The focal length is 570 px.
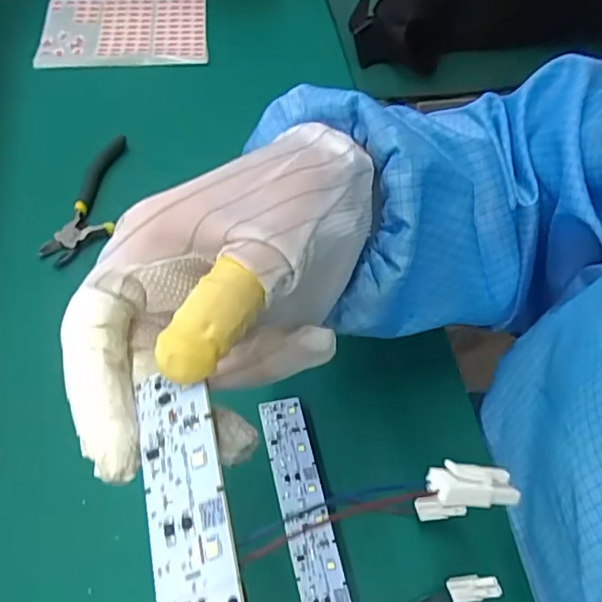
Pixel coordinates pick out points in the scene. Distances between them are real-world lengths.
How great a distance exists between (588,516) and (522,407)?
102mm

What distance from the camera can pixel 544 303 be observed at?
1.228 feet

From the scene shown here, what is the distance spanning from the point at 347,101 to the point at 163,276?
0.110 m

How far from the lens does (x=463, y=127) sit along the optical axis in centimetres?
31.0

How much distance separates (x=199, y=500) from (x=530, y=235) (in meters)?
0.280

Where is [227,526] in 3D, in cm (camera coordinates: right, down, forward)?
(-1.9, 5.7, 13.8)

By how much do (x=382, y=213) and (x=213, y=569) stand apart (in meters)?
0.154

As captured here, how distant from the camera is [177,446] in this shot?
0.505ft

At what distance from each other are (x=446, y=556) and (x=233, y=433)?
0.188 meters

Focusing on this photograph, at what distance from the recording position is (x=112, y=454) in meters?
0.155

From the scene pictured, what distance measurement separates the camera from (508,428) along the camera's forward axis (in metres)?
0.322

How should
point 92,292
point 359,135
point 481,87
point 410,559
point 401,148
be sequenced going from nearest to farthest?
point 92,292 < point 401,148 < point 359,135 < point 410,559 < point 481,87

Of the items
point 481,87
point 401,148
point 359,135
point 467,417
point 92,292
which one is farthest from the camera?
point 481,87

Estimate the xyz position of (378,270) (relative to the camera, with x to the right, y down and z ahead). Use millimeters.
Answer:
(32, -11, 240)

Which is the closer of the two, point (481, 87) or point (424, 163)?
point (424, 163)

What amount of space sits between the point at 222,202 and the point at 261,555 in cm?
20.0

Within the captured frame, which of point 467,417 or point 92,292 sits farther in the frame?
point 467,417

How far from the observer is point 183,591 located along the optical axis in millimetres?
133

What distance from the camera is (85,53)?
52.5 cm

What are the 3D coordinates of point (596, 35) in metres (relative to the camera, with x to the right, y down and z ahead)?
(0.269, -0.238, 0.548)

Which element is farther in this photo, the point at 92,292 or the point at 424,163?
the point at 424,163

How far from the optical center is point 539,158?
0.334 metres

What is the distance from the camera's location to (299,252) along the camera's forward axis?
17.3 centimetres
